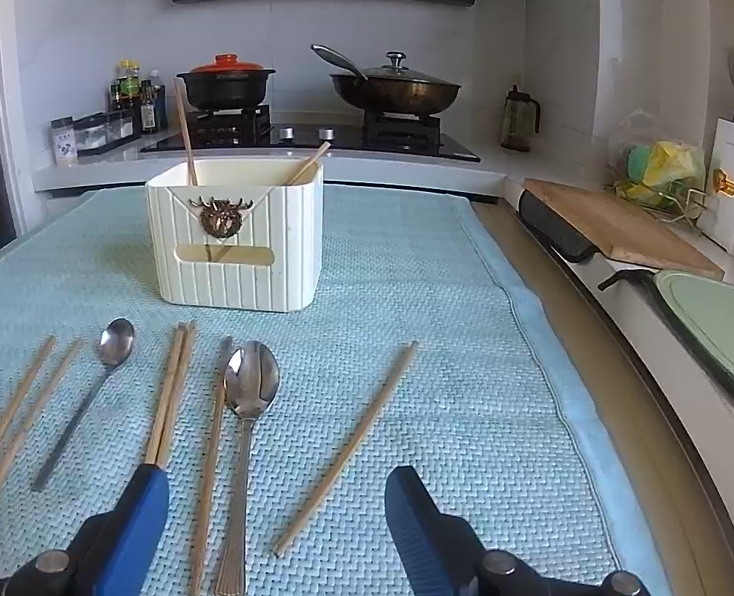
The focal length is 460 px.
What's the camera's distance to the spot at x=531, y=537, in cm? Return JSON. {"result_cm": 23.4}
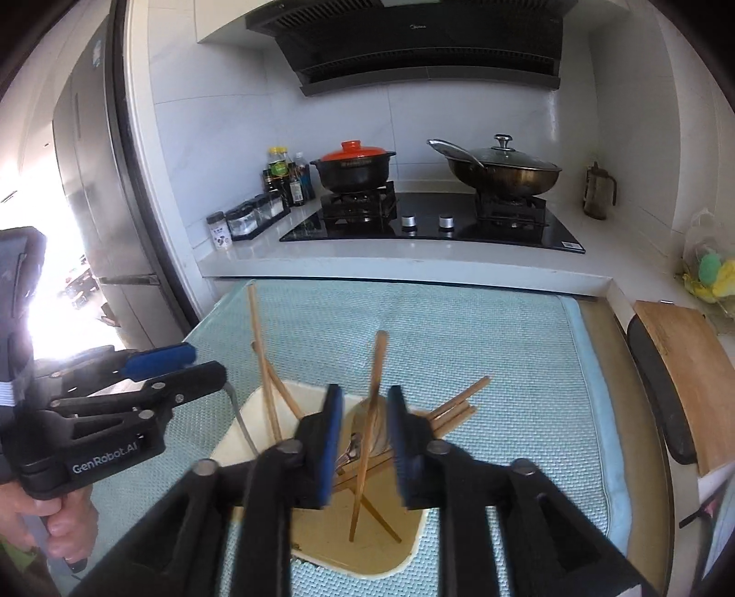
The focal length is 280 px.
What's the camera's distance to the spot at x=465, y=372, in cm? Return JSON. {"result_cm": 36.6}
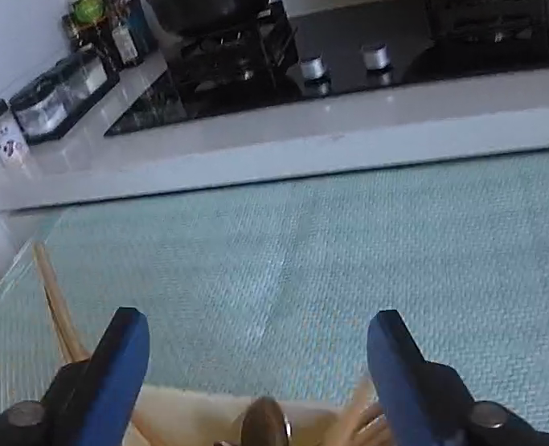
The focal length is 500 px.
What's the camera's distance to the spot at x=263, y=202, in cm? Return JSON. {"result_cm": 56.6}
